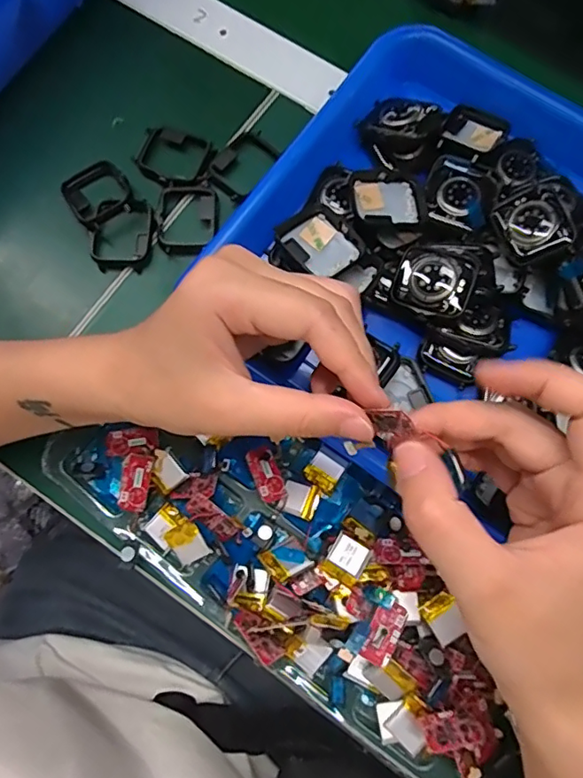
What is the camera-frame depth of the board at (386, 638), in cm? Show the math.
Edge pixels: (396, 602), (371, 664)
Physical span parallel to the image plane ≈ 3.2 cm
Span in the image = √((396 - 371)² + (664 - 602)²) = 67 px
Focal length ≈ 540 px
Distance from the camera = focal length × physical span / span in the image = 540 × 3.2 / 67 = 25.8 cm
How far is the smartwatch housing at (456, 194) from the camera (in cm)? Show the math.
Edge pixels: (468, 161), (447, 229)
Physical span parallel to the image plane ≈ 4.1 cm
Span in the image = √((468 - 447)² + (229 - 161)²) = 71 px
Distance from the camera = focal length × physical span / span in the image = 540 × 4.1 / 71 = 31.2 cm
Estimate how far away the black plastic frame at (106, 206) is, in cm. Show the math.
Edge pixels: (70, 210), (125, 176)
Physical span parallel to the image plane ≈ 4.0 cm
Span in the image = √((125 - 70)² + (210 - 176)²) = 65 px
Distance from the camera = focal length × physical span / span in the image = 540 × 4.0 / 65 = 33.2 cm
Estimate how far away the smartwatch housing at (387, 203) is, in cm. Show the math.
Edge pixels: (350, 199), (423, 200)
Physical span parallel to the image plane ≈ 4.1 cm
Span in the image = √((423 - 350)² + (200 - 199)²) = 73 px
Distance from the camera = focal length × physical span / span in the image = 540 × 4.1 / 73 = 30.3 cm
